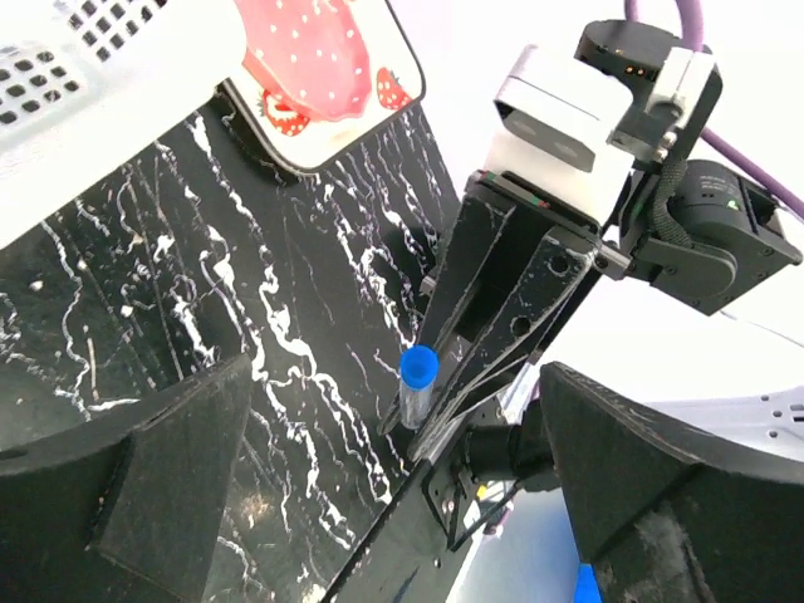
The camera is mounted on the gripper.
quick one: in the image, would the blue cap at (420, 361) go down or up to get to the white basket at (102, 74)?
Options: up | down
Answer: up
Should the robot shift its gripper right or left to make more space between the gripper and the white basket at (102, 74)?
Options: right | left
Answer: right
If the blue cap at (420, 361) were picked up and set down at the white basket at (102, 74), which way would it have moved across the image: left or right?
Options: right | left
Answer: left
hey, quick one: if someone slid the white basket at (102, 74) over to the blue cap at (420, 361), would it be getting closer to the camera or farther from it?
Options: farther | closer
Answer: closer
